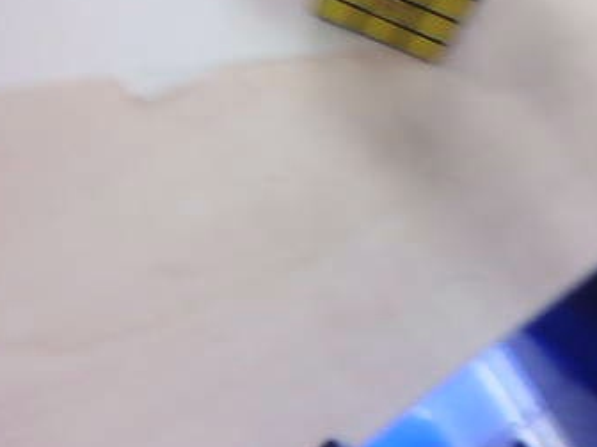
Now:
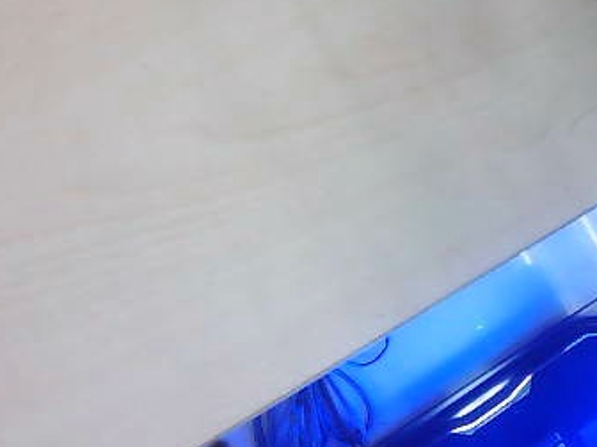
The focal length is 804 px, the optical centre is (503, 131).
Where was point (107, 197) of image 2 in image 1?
out of view
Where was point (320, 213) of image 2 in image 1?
[153, 421]
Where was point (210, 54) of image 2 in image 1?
[35, 263]
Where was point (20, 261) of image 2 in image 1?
out of view
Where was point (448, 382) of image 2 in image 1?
out of view
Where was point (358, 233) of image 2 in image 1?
[193, 438]
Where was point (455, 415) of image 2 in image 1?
out of view
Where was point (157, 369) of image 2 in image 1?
out of view
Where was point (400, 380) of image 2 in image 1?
out of view
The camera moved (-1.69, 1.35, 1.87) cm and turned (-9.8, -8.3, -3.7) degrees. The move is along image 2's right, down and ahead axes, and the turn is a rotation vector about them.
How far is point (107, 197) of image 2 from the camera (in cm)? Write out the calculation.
Match in image 1: out of view, so can't triangulate
Estimated depth ≈ 26.0 cm
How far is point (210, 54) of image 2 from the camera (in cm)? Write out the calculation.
Match in image 1: (35, 263)
Lens distortion: small
Without the rotation = (35, 263) rotated by (9.8, 8.3, 3.7) degrees = (181, 96)
Shift in y = 96 - 54 = 42 px
Pixels from centre = 96 - 131 = -35 px
Depth = (focal length · move down - pixels from centre · move ahead) / shift = (804 · 1.35 - (-35) · 1.87) / 42 = (1085.4 - (-65.45)) / 42 = 1150.85 / 42 = 27.4 cm
